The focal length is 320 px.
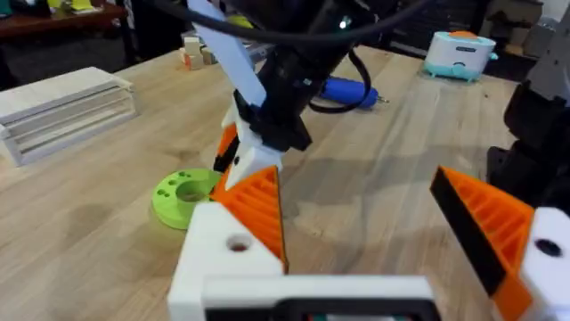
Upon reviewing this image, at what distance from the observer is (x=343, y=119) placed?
1.915 feet

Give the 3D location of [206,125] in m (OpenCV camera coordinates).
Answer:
(-0.125, -0.063, 0.529)

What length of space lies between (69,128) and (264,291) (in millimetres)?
483

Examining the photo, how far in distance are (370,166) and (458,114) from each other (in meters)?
0.284

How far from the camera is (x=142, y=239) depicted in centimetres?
34.2

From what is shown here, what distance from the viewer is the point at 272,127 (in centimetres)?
28.8

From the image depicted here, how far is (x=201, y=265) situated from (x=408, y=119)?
22.03 inches

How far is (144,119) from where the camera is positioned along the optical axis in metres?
0.526

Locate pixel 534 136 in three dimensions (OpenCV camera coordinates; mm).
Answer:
(280, -30, 359)

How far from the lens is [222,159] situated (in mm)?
367

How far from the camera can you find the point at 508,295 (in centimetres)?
13.4

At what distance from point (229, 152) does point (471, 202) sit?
25.4cm

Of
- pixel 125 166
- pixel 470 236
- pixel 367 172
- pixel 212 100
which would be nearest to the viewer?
pixel 470 236

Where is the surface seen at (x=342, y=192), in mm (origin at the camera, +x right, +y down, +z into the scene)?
(79, 38, 428)

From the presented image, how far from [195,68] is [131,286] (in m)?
0.515

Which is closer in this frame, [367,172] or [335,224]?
[335,224]

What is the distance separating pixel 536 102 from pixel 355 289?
14.90 inches

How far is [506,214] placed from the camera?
0.527ft

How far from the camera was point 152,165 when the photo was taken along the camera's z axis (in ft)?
1.438

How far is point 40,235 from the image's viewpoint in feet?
1.098

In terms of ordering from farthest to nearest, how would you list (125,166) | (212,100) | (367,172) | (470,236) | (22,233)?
(212,100), (367,172), (125,166), (22,233), (470,236)

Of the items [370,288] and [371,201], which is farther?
[371,201]

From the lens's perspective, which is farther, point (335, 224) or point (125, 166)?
point (125, 166)
